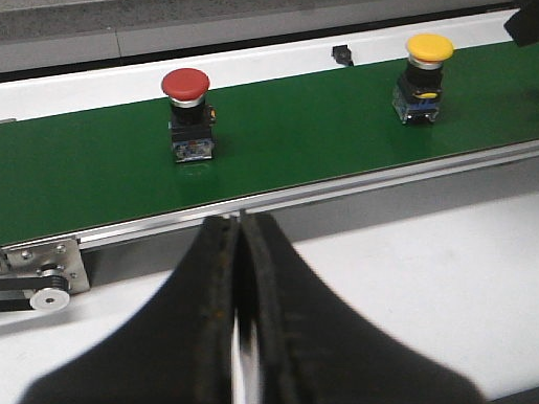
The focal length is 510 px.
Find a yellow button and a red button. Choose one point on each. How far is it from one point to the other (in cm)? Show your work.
Yellow button: at (426, 46), depth ≈ 42.5 cm
Red button: at (184, 85), depth ≈ 39.2 cm
Offset across the image ≈ 19.9 cm
Depth offset = 42.5 - 39.2 = 3.3 cm
Distance = √(offset across the image² + depth offset²) = √(19.9² + 3.3²) = 20.2 cm
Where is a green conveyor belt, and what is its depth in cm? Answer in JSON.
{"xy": [2, 184], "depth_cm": 42.2}
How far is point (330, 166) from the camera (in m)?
0.424
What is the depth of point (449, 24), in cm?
73.7
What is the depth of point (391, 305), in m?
0.403
